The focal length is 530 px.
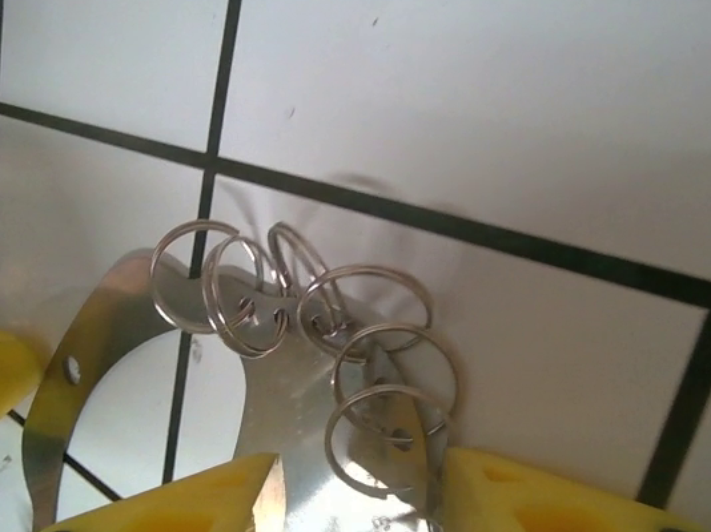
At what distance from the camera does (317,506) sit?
0.109m

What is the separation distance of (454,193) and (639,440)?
48mm

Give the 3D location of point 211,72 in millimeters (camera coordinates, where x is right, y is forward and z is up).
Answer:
(-32, 117, 43)

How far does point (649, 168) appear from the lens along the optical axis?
0.074 meters

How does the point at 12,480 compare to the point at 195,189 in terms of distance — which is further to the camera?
the point at 12,480

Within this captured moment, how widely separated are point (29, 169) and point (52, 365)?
0.061m

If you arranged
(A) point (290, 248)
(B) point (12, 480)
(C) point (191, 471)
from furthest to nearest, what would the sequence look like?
(B) point (12, 480)
(C) point (191, 471)
(A) point (290, 248)

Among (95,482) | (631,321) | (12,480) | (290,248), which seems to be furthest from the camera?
(12,480)

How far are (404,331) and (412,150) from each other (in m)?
0.032

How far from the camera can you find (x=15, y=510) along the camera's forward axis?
18.2 cm

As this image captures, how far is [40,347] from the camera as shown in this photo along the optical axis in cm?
16.4

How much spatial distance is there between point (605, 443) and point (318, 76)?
0.267 ft

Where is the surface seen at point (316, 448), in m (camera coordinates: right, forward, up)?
(-0.008, 0.109, -0.038)

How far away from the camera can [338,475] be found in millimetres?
106

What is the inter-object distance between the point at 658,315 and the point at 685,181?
0.019 meters

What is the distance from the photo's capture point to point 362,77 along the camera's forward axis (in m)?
0.097

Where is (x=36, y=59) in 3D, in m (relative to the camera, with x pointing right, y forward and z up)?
(-0.093, 0.153, 0.060)

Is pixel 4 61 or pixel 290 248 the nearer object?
pixel 290 248

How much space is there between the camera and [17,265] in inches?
6.60

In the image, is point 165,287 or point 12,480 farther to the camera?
point 12,480

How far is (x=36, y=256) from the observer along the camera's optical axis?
0.161m

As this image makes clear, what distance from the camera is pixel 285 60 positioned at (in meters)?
0.106

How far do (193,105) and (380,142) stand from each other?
5.0 centimetres
